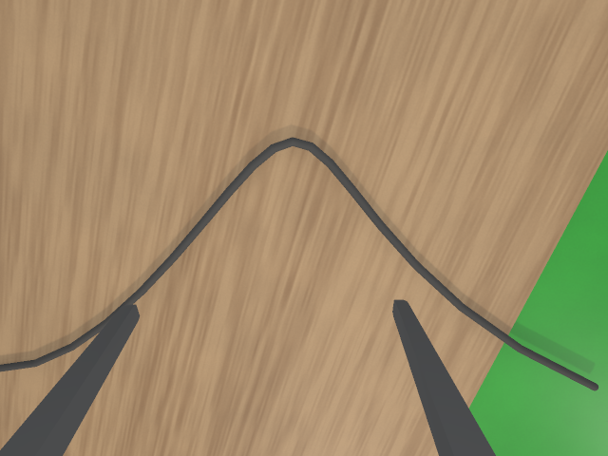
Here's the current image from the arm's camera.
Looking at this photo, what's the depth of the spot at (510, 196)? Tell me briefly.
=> 149 mm, roughly.
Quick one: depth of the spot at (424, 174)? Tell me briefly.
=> It's 148 mm away.
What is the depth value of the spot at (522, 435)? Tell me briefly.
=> Roughly 187 mm from the viewpoint.
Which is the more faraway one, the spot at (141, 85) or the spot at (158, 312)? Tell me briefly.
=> The spot at (158, 312) sits farther back.
